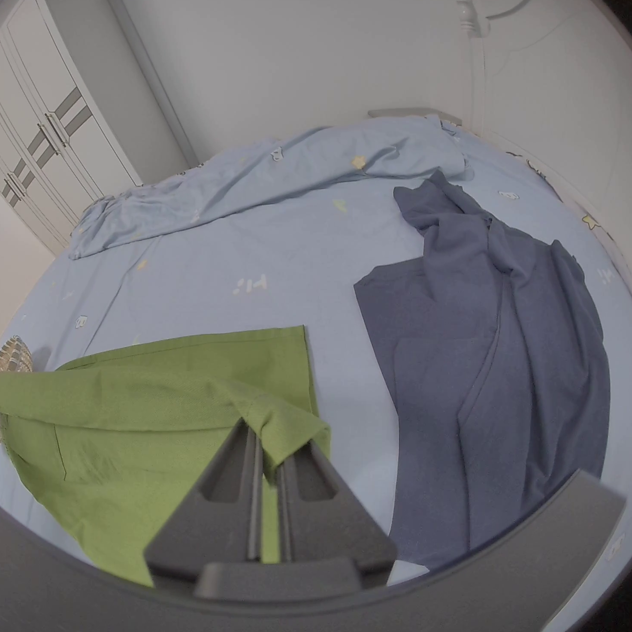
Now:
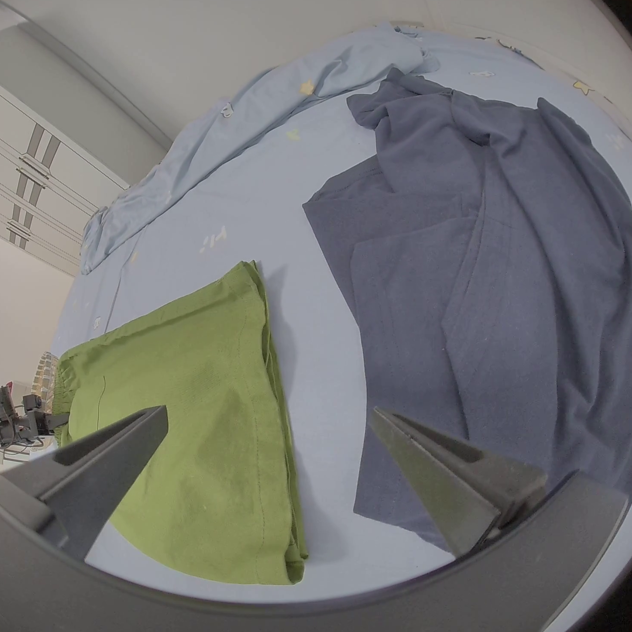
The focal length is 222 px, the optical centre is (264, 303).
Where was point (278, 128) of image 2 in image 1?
[323, 191]
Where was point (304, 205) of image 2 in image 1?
[355, 286]
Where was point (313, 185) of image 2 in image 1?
[361, 266]
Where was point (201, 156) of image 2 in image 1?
[240, 189]
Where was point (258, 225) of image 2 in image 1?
[304, 288]
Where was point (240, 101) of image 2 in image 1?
[292, 150]
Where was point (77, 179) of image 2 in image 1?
[93, 159]
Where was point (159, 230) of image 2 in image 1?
[178, 248]
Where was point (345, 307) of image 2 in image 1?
[385, 391]
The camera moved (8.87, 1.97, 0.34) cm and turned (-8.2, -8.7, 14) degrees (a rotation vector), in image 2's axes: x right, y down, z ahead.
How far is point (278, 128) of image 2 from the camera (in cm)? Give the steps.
Same point in image 1: (323, 191)
Lens distortion: too large to triangulate
Estimated depth ~ 36.4 cm
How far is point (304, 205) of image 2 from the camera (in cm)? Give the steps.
Same point in image 1: (355, 286)
Lens distortion: small
With the camera's turn undone = (355, 286) rotated by (8.2, 8.7, -14) degrees = (389, 223)
Shift in x = 389 - 304 = 85 px
Pixels from centre = 389 - 264 = 125 px
Depth = (focal length * move right - pixels from centre * move ahead) / shift = (222 * 8.87 - 125 * 0.34) / 85 = (1969.14 - 42.5) / 85 = 1926.64 / 85 = 22.7 cm
